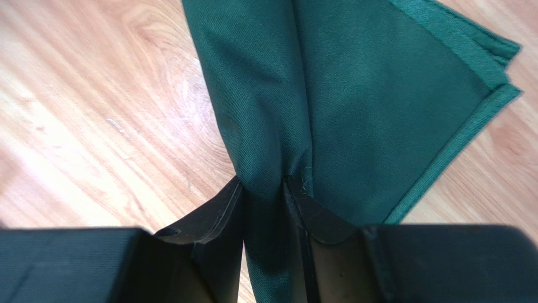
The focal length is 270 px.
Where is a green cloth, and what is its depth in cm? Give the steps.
Location: (359, 85)
Opposite edges: (228, 152), (509, 83)
Size in pixels = √((509 − 228)² + (152 − 83)²) = 289 px
Physical size ≈ 14.0 cm
Distance = focal length × physical size / size in pixels = 270 × 14.0 / 289 = 13.1 cm
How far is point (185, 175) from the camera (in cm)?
16.5
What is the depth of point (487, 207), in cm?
14.5
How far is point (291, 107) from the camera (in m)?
0.130
